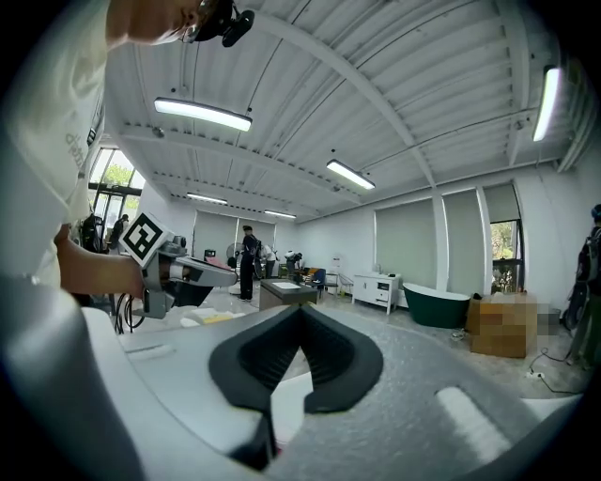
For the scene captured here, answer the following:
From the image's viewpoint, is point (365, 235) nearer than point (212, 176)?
No

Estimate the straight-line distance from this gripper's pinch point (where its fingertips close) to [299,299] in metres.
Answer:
1.464

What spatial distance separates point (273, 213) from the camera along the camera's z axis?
464.3 centimetres

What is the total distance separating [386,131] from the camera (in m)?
1.440

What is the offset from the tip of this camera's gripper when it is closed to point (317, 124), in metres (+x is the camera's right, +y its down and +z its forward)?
(0.225, -1.515, 1.426)

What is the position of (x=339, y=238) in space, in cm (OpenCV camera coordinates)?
(118.8, -0.5, 428.4)

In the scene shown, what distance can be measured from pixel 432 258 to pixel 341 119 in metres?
2.959

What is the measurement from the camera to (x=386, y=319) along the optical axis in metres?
2.125

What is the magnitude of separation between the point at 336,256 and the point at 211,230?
4.406m

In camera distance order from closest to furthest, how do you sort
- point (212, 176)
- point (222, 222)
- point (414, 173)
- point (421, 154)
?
1. point (421, 154)
2. point (414, 173)
3. point (212, 176)
4. point (222, 222)

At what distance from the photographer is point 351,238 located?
3939 millimetres

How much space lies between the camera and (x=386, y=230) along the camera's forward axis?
3.168m

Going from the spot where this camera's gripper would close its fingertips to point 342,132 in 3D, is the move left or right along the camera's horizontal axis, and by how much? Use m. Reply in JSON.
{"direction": "right", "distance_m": 0.566}

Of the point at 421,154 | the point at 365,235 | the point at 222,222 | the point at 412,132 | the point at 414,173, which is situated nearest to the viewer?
the point at 412,132

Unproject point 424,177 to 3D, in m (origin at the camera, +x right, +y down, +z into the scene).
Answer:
(2.467, -1.219, 2.165)

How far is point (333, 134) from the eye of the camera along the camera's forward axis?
5.516ft

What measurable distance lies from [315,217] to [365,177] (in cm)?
282.0

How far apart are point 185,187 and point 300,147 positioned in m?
3.312

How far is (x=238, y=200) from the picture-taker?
422.8 cm

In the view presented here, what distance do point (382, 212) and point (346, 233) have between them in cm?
117.9

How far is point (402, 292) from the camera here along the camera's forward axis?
2570 millimetres

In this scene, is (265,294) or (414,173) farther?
(414,173)

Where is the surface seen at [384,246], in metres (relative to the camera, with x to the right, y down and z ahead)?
(2.029, 0.202, 3.155)

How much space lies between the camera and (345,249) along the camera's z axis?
159.62 inches

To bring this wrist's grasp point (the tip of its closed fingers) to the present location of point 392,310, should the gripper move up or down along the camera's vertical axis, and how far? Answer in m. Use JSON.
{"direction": "down", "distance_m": 1.469}

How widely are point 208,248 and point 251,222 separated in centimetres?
181.3

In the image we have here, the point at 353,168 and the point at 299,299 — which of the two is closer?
the point at 299,299
